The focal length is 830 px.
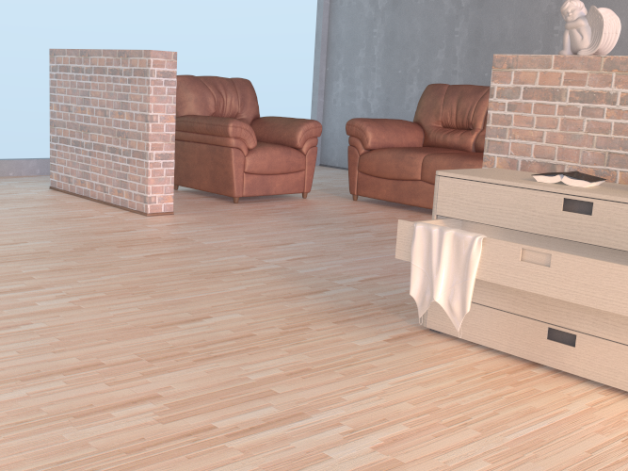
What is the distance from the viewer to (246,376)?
259cm

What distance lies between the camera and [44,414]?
2195mm

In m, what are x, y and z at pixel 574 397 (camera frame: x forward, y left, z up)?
(2.58, -0.80, -0.50)

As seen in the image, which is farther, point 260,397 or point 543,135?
point 543,135

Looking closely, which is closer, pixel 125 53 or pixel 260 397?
pixel 260 397

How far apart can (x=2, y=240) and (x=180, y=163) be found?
7.70 feet

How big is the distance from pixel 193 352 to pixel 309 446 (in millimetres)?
782

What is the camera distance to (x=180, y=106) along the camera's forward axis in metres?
6.54

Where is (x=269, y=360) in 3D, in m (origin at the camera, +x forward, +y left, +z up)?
(2.75, 0.15, -0.41)

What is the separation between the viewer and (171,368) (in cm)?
261

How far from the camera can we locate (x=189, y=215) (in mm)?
5562

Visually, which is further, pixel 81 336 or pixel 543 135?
pixel 543 135

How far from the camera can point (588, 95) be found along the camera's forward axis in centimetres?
312

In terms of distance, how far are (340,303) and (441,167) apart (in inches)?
108

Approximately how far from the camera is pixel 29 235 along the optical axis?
4558 millimetres

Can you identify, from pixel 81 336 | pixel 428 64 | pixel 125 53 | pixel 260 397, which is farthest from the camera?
pixel 428 64

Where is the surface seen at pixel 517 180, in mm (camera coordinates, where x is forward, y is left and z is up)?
(2913, -701, 190)

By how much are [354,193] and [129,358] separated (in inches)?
165

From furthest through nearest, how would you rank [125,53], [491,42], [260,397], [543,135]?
[491,42]
[125,53]
[543,135]
[260,397]

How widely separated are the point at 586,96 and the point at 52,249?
2.67 m

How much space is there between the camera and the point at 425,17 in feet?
27.0

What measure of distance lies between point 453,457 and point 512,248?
2.58 feet

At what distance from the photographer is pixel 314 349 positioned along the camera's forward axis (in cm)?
290
